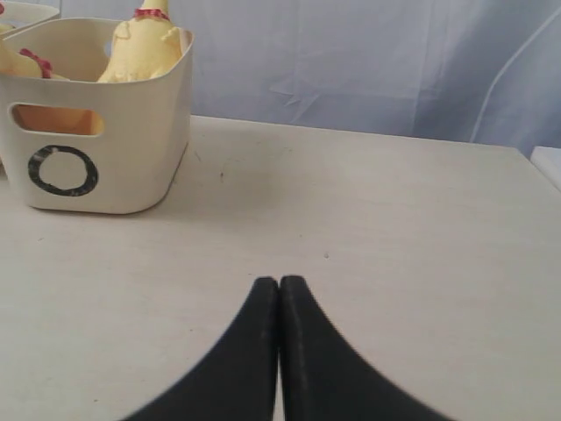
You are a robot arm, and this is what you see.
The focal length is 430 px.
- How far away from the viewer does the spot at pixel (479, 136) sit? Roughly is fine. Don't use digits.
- Eighty-two centimetres
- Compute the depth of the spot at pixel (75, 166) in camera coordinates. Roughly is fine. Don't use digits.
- Forty-one centimetres
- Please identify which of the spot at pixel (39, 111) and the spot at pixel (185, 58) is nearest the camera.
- The spot at pixel (39, 111)
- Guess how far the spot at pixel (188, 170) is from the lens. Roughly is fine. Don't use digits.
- Fifty-five centimetres
